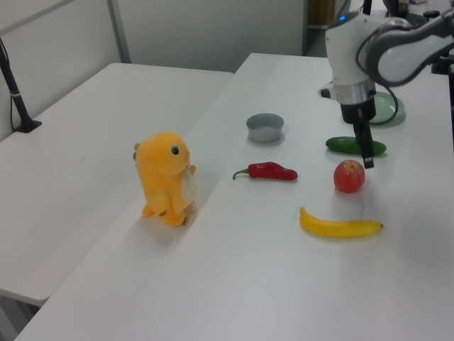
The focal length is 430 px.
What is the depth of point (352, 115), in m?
0.977
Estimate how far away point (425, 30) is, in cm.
77.4
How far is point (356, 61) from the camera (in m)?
0.901
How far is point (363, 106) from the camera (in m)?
0.959
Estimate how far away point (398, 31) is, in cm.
82.4
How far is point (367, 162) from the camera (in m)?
1.012
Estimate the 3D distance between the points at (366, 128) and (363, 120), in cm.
2.2
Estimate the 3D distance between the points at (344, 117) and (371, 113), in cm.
6.0
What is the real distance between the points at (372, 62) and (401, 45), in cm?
5.9
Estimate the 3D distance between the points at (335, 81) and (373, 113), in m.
0.117
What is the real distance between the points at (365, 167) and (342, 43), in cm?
30.3
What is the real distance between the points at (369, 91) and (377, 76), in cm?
11.4
